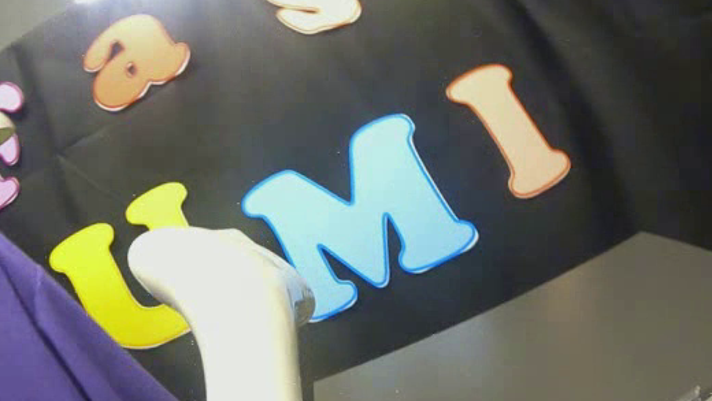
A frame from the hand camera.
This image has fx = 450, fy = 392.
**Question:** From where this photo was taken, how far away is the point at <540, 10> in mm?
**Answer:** It's 862 mm away.

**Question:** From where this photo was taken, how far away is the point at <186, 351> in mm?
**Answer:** It's 712 mm away.

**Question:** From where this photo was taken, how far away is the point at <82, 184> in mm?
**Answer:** It's 759 mm away.

